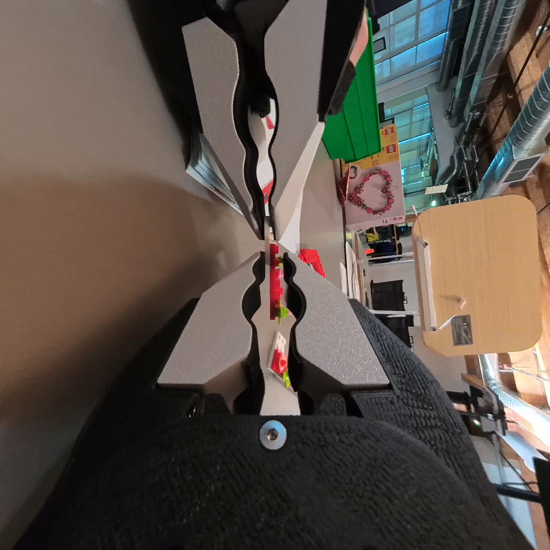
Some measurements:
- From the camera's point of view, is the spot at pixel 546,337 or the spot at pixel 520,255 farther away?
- The spot at pixel 546,337, I'd say.
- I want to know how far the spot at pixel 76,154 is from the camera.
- About 0.083 m.
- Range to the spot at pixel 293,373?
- That's 0.077 m.
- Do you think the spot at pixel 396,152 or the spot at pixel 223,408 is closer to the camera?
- Closer: the spot at pixel 223,408
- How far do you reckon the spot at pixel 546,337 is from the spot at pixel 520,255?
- roughly 5.656 m
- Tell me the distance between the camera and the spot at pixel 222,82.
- About 0.106 m.
